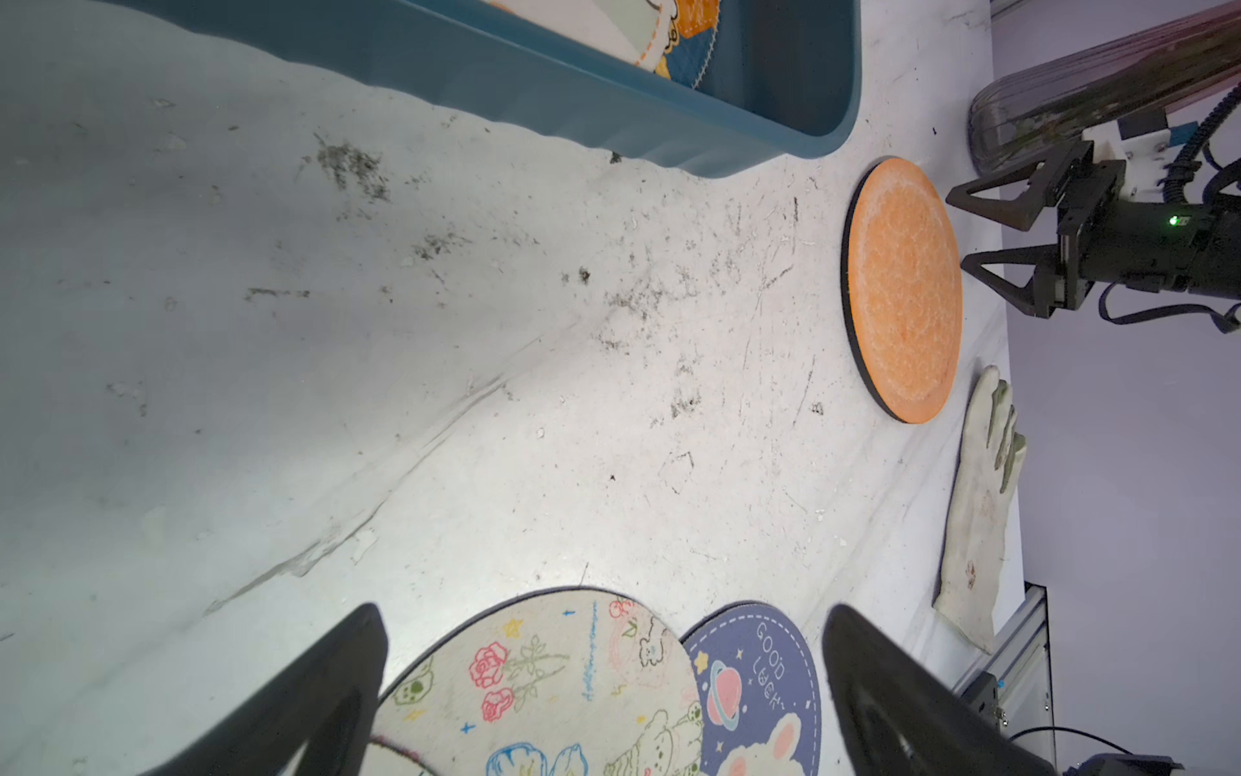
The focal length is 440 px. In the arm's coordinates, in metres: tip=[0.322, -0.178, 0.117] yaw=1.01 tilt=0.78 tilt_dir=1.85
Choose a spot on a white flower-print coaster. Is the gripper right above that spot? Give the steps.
White flower-print coaster: pixel (558, 688)
Going straight down, the gripper lands at: (481, 533)
Offset right in the image ≈ 0.036 m
Offset up in the image ≈ -0.068 m
Image right, in the arm's axes = (cos(yaw), sin(yaw)) = (cos(1.01), sin(1.01)) = (0.532, 0.847)
Image up, in the arm's axes = (-sin(yaw), cos(yaw)) = (-0.847, 0.532)
Move = offset right × image right + offset up × image up = 0.036 × (0.532, 0.847) + (-0.068) × (-0.847, 0.532) = (0.077, -0.006) m
Goal = tip + move = (0.322, -0.178) + (0.077, -0.006) = (0.399, -0.184) m
Distance to move = √(0.077² + (-0.006)²) = 0.077 m
Lined up (within 0.02 m)? 0.077 ≥ 0.02, so no
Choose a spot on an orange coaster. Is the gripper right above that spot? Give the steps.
Orange coaster: pixel (898, 257)
Going straight down, the gripper lands at: (481, 533)
Offset right in the image ≈ 0.350 m
Offset up in the image ≈ 0.172 m
Image right, in the arm's axes = (cos(yaw), sin(yaw)) = (cos(1.01), sin(1.01)) = (0.532, 0.847)
Image up, in the arm's axes = (-sin(yaw), cos(yaw)) = (-0.847, 0.532)
Move = offset right × image right + offset up × image up = 0.350 × (0.532, 0.847) + 0.172 × (-0.847, 0.532) = (0.041, 0.388) m
Goal = tip + move = (0.322, -0.178) + (0.041, 0.388) = (0.363, 0.210) m
Distance to move = √(0.041² + 0.388²) = 0.390 m
Lined up (within 0.02 m)? 0.390 ≥ 0.02, so no
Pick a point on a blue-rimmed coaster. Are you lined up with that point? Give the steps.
Blue-rimmed coaster: pixel (747, 650)
Going straight down, the gripper lands at: (481, 533)
Offset right in the image ≈ 0.160 m
Offset up in the image ≈ -0.086 m
Image right, in the arm's axes = (cos(yaw), sin(yaw)) = (cos(1.01), sin(1.01)) = (0.532, 0.847)
Image up, in the arm's axes = (-sin(yaw), cos(yaw)) = (-0.847, 0.532)
Move = offset right × image right + offset up × image up = 0.160 × (0.532, 0.847) + (-0.086) × (-0.847, 0.532) = (0.158, 0.090) m
Goal = tip + move = (0.322, -0.178) + (0.158, 0.090) = (0.480, -0.088) m
Distance to move = √(0.158² + 0.090²) = 0.182 m
Lined up (within 0.02 m)? 0.182 ≥ 0.02, so no
